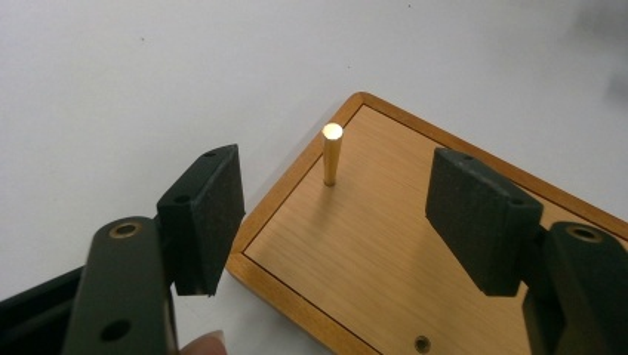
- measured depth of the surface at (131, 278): 5.8 cm
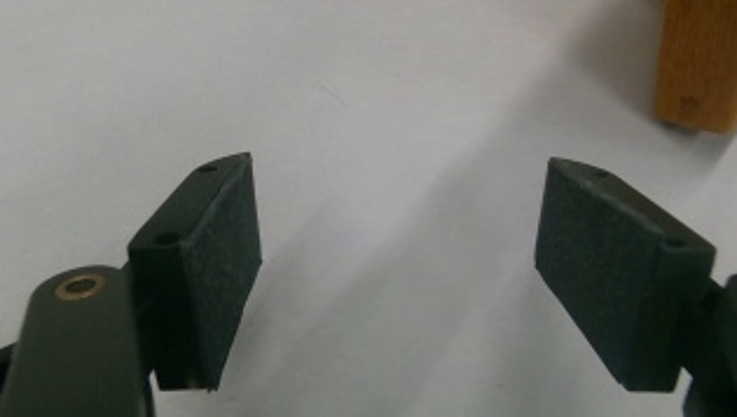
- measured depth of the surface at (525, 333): 11.7 cm
